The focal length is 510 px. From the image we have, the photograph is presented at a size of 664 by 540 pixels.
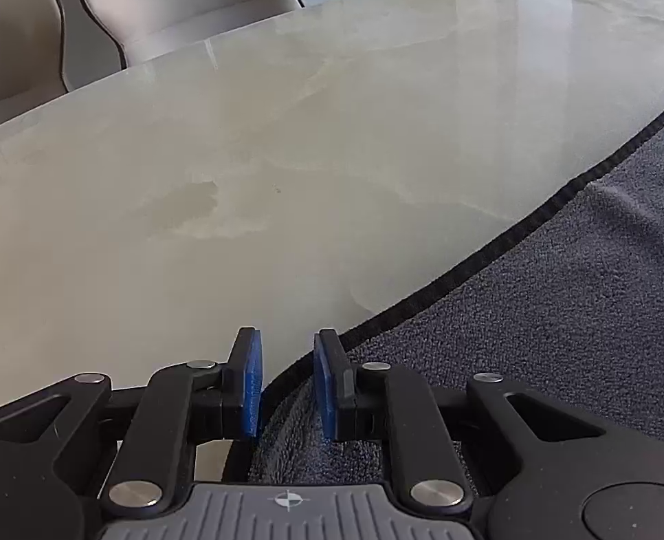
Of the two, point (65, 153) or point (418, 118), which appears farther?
point (65, 153)

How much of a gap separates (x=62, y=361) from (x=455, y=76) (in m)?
0.281

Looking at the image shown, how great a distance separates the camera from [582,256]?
7.20 inches

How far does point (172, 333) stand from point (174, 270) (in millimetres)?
36

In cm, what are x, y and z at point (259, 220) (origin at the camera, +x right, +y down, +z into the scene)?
(-3.3, -2.3, 23.4)

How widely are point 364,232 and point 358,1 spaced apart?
332 mm

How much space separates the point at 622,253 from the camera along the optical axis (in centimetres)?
18.0

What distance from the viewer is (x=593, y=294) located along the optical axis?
0.555ft

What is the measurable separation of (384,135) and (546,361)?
0.160 meters

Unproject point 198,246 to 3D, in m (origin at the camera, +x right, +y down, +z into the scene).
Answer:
(-0.060, -0.010, 0.227)

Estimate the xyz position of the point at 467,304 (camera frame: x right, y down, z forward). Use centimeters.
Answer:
(4.7, 1.2, 17.6)

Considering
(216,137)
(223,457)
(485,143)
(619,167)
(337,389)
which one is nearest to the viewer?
(337,389)

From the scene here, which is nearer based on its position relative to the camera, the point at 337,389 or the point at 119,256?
the point at 337,389

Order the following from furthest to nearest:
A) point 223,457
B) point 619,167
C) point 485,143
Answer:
point 485,143
point 619,167
point 223,457

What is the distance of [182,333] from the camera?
0.633ft

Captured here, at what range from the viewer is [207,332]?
191 millimetres

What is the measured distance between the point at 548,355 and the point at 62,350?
185 mm

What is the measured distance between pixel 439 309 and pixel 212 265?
0.099m

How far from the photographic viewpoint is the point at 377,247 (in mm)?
212

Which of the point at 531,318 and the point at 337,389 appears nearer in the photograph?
the point at 337,389

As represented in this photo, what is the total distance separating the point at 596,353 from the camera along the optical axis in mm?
153

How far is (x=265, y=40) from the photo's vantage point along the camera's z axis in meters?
0.401

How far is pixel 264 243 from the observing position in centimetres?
22.3
